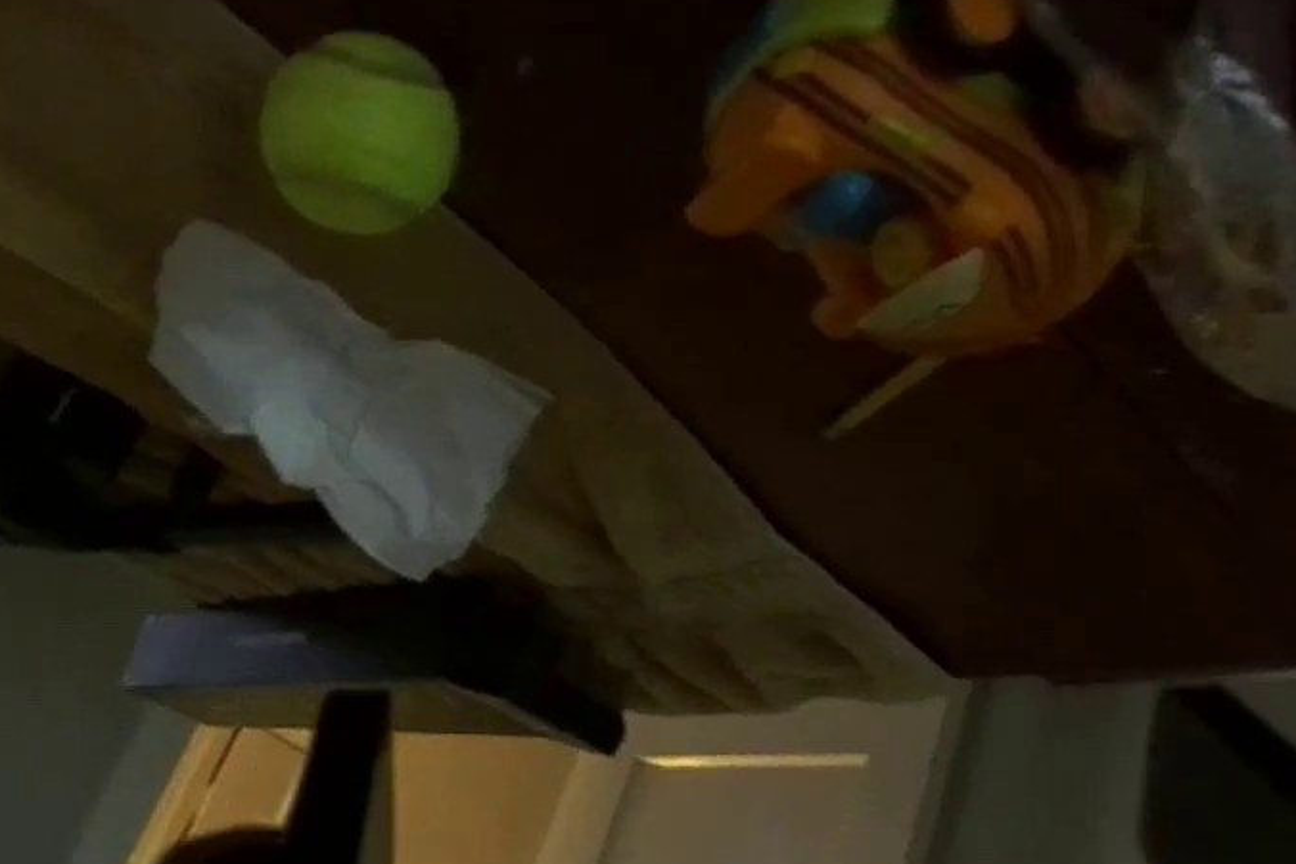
Question: Is the crumpled white tissue's pixel column index in the image higher than the orange striped toy's? Format: JSON
Answer: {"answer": "no"}

Question: Turn the image a quarter turn counterclockwise. Which of the crumpled white tissue or the yellow-green tennis ball would then be further right? Format: JSON
Answer: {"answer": "the crumpled white tissue"}

Question: Someone meant to say 'the left one' of the crumpled white tissue and the orange striped toy, as the camera sees them, but said 'the right one' by mistake. Which did they intend, the orange striped toy or the crumpled white tissue? Format: JSON
Answer: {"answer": "the crumpled white tissue"}

Question: Suppose scene points in front of the lens get negative z values. Which object's z is the maximum of the two, the crumpled white tissue or the orange striped toy? Format: JSON
Answer: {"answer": "the orange striped toy"}

Question: If the crumpled white tissue and the orange striped toy were lined up directly in front of the lens without changing how far each is from it, which would be at least partly hidden, the orange striped toy or the crumpled white tissue? Format: JSON
Answer: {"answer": "the crumpled white tissue"}

Question: If you read the image row by row starting at the bottom edge, which of the yellow-green tennis ball or the crumpled white tissue comes up first? Format: JSON
Answer: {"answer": "the crumpled white tissue"}

